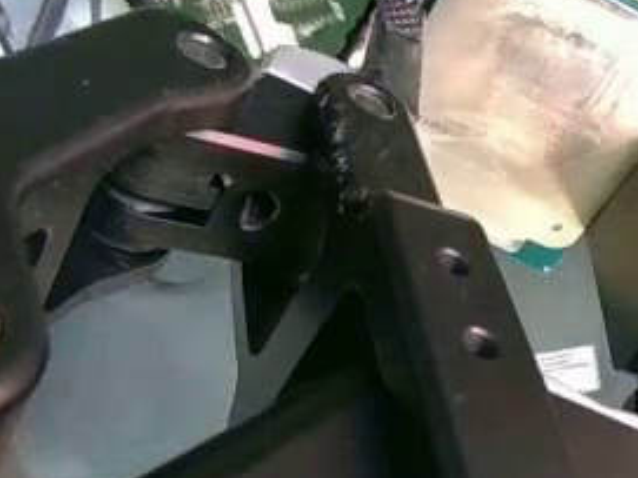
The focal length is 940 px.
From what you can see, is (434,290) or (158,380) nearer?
(434,290)

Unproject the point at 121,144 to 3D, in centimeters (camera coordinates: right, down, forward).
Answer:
(-1.8, -0.9, 9.1)

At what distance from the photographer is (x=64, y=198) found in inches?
3.46

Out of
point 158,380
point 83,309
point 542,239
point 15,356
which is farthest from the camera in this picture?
point 83,309

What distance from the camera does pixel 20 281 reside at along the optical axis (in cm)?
7.1

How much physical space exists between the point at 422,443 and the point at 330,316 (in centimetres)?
2.6

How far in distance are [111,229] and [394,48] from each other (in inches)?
1.92

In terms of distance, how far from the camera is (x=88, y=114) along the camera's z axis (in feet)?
0.292

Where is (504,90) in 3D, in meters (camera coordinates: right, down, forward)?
(0.029, -0.023, 0.141)

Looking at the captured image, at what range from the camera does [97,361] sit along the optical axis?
328 mm

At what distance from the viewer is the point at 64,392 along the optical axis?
32.3 cm

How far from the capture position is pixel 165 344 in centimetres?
32.3

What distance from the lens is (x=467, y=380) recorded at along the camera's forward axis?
74 mm

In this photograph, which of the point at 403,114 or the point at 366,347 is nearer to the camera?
the point at 366,347

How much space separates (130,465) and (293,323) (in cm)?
19.6

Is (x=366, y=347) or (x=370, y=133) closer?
(x=366, y=347)

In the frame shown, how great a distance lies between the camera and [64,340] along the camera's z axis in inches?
13.63

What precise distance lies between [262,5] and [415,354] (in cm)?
25.3

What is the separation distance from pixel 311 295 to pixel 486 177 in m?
0.060

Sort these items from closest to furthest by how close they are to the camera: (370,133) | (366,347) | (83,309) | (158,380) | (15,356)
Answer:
(15,356) < (366,347) < (370,133) < (158,380) < (83,309)

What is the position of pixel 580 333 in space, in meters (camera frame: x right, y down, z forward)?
(0.073, 0.027, 0.258)

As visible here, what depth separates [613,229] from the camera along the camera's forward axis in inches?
5.73
